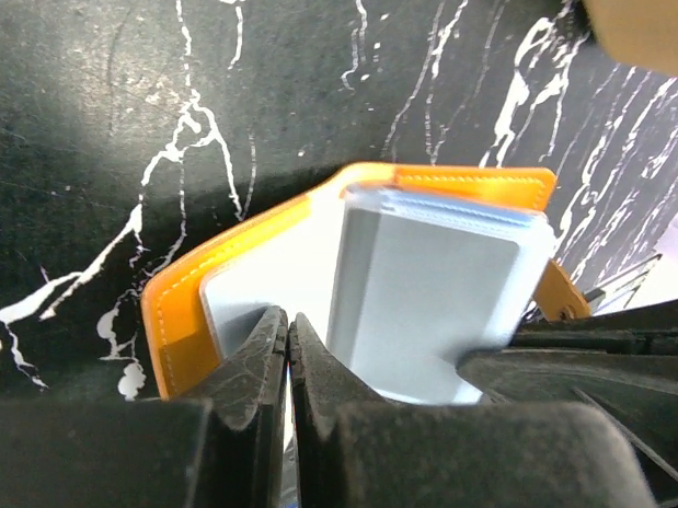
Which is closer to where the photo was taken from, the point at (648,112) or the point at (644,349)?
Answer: point at (644,349)
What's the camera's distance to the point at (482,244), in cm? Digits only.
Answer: 15.0
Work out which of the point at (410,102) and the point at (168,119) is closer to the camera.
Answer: point at (168,119)
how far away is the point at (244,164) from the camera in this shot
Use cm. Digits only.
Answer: 12.8
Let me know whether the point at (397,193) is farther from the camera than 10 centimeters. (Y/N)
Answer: Y
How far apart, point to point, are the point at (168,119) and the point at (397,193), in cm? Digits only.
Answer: 7.4
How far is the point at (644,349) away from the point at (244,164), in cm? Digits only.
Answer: 14.7
